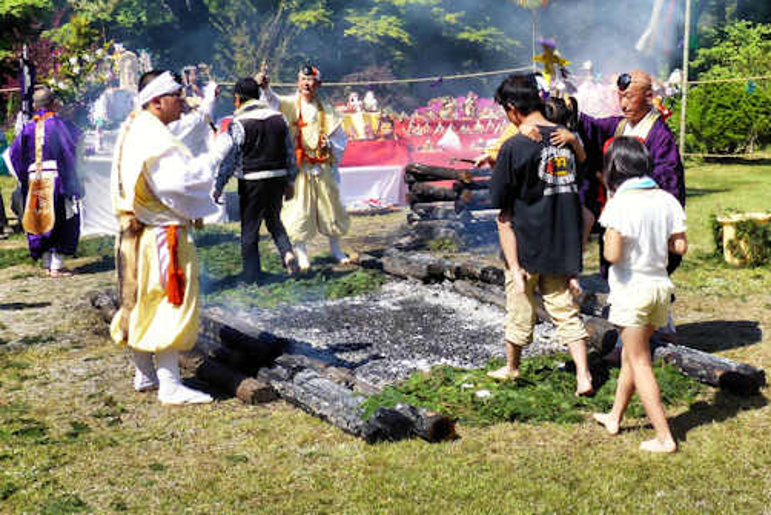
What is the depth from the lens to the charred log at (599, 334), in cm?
710.5
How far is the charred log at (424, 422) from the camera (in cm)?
558.2
